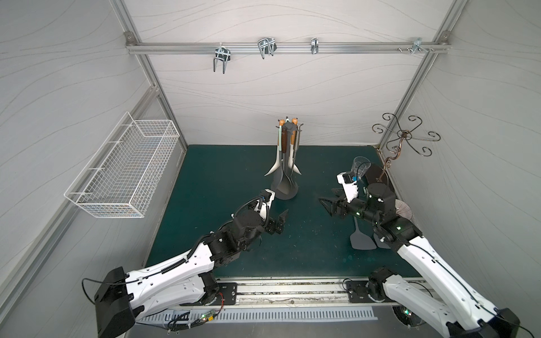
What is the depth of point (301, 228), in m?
0.916
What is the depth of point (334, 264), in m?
0.816
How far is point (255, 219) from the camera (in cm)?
55.8
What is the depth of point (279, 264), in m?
0.826
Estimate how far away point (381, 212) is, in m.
0.554
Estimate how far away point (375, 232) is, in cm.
55.9
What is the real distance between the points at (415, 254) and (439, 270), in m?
0.050
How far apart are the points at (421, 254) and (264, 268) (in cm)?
54.6
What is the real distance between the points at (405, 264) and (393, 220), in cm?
10.9
